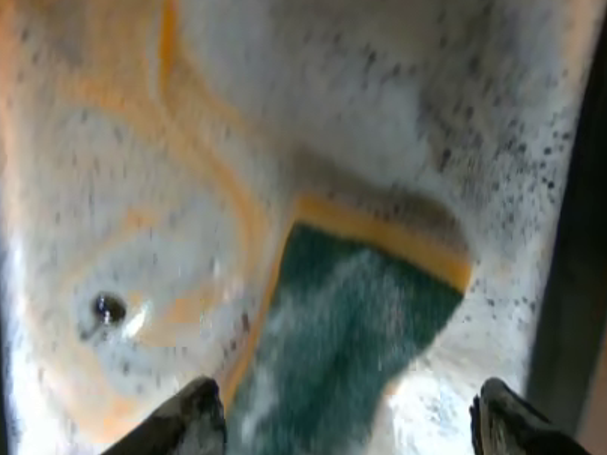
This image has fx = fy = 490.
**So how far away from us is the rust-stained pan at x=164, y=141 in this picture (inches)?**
5.8in

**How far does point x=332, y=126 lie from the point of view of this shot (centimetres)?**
13.9cm

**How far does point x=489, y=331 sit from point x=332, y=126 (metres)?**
0.081m

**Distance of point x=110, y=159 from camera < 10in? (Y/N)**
Y

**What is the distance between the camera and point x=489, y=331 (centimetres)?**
15.1cm

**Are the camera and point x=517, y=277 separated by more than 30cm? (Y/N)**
N

